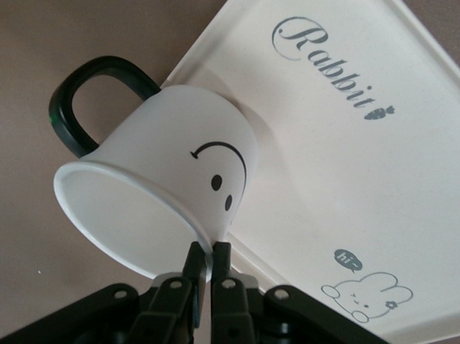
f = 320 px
To grasp the cup located at [160, 187], what opening width is needed? -> 10.1 cm.
Looking at this photo, what's the depth of the tray located at [361, 211]? -> 23.2 cm.
What depth would a depth sensor at the camera report for the cup located at [160, 187]? -> 13.4 cm.
